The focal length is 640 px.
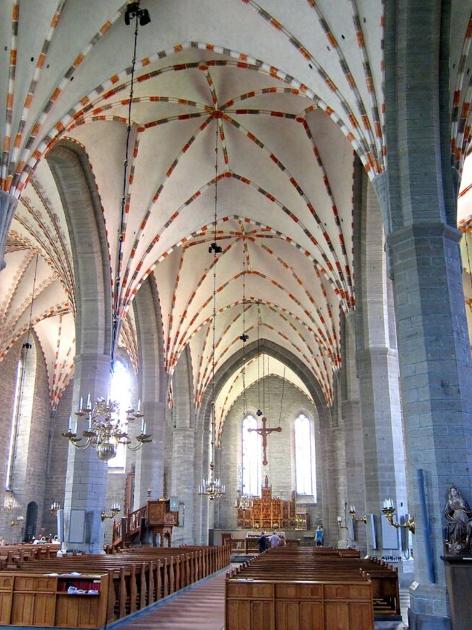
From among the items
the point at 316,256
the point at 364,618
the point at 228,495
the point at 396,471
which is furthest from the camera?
the point at 228,495

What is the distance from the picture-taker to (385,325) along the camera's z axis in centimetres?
1672

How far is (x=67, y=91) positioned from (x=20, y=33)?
1718mm

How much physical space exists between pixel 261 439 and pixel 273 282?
51.5ft

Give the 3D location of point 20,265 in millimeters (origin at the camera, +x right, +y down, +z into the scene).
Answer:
(-8063, -1833, 23684)

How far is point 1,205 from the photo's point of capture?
39.9ft

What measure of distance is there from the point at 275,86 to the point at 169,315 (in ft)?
35.1

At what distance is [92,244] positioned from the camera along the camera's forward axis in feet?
58.0

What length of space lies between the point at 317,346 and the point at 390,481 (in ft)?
47.2

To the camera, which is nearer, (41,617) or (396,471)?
(41,617)

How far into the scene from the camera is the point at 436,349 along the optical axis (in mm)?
9729

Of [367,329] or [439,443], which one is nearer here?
[439,443]

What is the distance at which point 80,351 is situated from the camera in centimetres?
1786

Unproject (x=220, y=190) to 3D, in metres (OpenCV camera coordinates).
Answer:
(-0.49, -4.01, 20.53)

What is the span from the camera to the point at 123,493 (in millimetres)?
31985

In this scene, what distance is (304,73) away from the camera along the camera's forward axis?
44.6 feet

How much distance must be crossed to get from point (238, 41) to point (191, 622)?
459 inches

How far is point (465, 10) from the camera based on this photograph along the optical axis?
1127 centimetres

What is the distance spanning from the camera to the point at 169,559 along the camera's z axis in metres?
13.8

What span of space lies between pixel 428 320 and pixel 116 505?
11235 millimetres

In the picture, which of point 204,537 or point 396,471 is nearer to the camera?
point 396,471

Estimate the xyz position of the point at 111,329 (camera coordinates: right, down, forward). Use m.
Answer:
(-3.57, 0.42, 18.31)

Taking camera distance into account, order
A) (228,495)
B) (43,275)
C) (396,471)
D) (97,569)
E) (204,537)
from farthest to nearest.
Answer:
(228,495)
(204,537)
(43,275)
(396,471)
(97,569)
